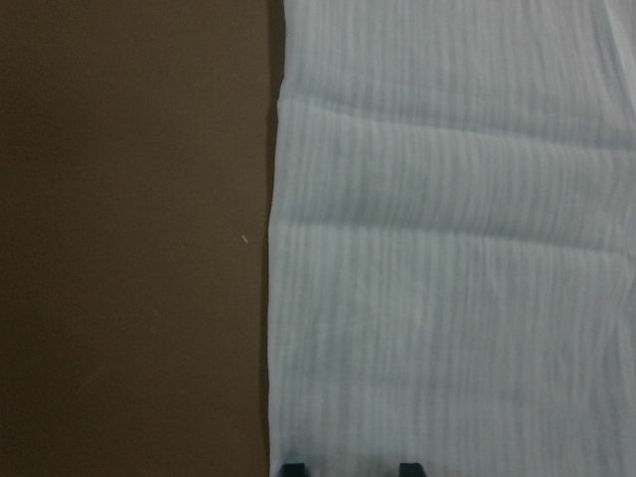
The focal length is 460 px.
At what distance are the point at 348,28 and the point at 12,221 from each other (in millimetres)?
133

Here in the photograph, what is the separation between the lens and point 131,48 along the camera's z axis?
15.8 cm

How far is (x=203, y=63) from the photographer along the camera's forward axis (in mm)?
162

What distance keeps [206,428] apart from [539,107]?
0.173m

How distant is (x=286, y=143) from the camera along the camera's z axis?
0.163 meters

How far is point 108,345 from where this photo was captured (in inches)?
5.62

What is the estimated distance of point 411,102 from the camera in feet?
0.576

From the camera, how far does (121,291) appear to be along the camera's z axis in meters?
0.146

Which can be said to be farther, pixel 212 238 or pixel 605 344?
pixel 605 344

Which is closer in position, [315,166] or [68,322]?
[68,322]

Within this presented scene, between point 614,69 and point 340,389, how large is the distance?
0.581 ft

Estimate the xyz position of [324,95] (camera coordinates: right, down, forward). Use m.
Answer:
(0.002, -0.053, 0.168)

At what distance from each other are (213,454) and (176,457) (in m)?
0.011

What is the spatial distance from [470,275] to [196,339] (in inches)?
3.92

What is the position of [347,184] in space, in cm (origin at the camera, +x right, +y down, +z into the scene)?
(1.0, -2.0, 16.5)

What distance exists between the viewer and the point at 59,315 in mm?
141

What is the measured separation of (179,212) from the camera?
153 millimetres

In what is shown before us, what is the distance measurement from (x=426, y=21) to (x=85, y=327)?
0.166 meters

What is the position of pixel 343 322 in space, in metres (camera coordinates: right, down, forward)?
(0.009, 0.028, 0.158)

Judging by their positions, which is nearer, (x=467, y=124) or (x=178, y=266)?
(x=178, y=266)

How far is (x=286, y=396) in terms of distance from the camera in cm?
15.1
